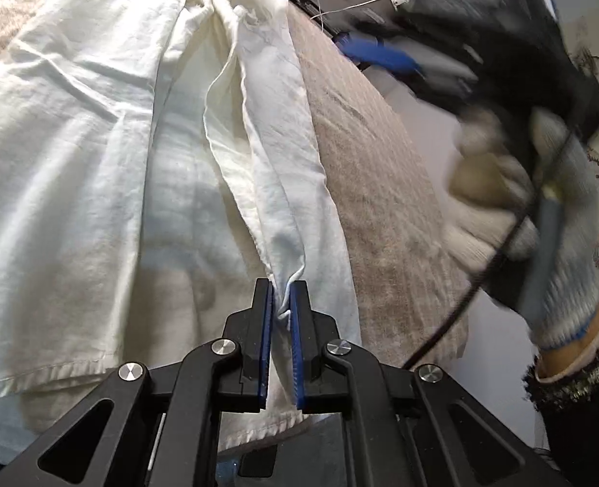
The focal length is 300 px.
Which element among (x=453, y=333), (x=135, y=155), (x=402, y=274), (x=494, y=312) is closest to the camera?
(x=135, y=155)

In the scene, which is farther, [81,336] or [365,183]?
[365,183]

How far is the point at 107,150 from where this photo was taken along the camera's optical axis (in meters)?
0.10

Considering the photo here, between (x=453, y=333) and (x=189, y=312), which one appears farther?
(x=453, y=333)

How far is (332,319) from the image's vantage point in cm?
10.1

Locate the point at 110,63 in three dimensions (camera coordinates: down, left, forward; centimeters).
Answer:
(-9.5, 10.1, 11.4)

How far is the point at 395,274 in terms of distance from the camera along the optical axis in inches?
11.88

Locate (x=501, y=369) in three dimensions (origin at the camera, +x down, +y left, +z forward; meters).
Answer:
(0.482, -0.751, 0.845)

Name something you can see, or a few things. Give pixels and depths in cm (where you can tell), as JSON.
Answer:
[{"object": "beige woven table cover", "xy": [384, 178], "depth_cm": 38.8}, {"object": "black cable", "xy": [471, 294]}]

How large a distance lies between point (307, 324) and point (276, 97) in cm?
18.9

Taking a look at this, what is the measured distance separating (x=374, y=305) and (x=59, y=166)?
23.7cm

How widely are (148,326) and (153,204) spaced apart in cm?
5.3

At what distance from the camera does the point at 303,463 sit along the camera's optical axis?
523mm

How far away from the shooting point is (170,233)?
12.4cm

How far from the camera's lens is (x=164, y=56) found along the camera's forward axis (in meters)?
0.14

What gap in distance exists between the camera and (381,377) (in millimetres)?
71

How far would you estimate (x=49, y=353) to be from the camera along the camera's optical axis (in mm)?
71

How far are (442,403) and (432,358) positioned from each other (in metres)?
0.30
